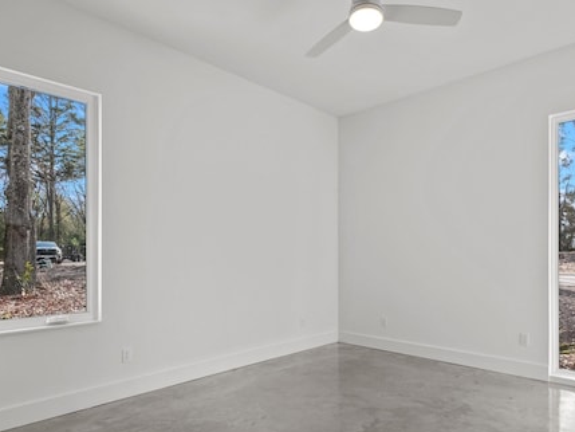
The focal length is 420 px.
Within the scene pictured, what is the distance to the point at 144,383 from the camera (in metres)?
3.71

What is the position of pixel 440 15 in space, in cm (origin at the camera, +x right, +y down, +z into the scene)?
(98, -127, 265)

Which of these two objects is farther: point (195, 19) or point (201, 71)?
point (201, 71)

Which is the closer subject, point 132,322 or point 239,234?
point 132,322

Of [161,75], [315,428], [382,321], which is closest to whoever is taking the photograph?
[315,428]

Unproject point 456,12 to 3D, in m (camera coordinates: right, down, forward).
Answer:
(1.06, -1.26, 2.58)

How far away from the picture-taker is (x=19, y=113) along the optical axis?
3.32 meters

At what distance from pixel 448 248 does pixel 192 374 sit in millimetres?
2959

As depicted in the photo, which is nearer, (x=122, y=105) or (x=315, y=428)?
(x=315, y=428)

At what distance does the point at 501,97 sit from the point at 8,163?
4.32 meters

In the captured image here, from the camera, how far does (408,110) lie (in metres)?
4.98

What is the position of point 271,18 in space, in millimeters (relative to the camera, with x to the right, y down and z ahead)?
(-109, -1559, 3465)

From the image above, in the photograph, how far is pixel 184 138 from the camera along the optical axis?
417 cm

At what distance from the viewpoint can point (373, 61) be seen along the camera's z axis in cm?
410

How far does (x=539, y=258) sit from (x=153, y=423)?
142 inches

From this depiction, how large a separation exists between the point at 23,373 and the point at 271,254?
8.22 feet

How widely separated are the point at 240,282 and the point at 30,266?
188 cm

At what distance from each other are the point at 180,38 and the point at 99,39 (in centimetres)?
63

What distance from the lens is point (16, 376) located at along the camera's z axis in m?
3.08

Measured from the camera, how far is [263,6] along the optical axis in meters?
3.31

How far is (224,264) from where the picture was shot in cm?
440

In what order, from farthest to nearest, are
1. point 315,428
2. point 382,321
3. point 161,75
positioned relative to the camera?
point 382,321
point 161,75
point 315,428

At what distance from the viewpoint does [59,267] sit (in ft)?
11.2
